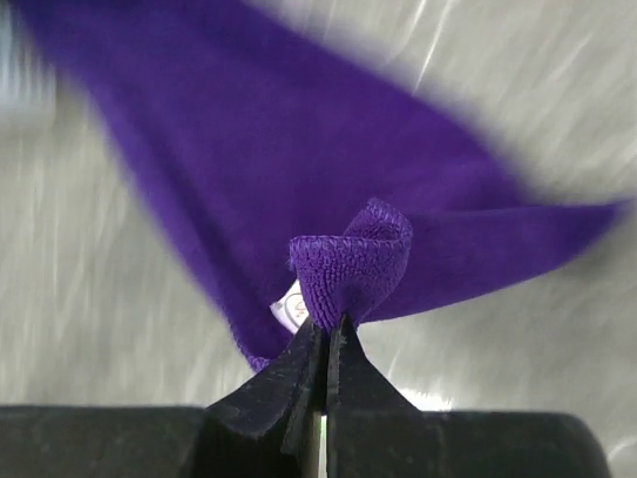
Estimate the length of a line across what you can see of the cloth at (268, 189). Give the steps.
Physical span ~ 22.7 cm
Edge pixels: (211, 297), (339, 57)
Span in the image = sqrt((339 - 211)**2 + (297 - 57)**2) = 272 px
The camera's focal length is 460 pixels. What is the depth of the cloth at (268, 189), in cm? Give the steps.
Depth = focal length * physical span / span in the image = 460 * 22.7 / 272 = 38.4 cm
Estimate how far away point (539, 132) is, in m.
0.303
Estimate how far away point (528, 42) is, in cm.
31.1
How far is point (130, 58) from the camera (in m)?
0.461
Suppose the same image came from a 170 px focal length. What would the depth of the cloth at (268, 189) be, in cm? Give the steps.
Depth = focal length * physical span / span in the image = 170 * 22.7 / 272 = 14.2 cm
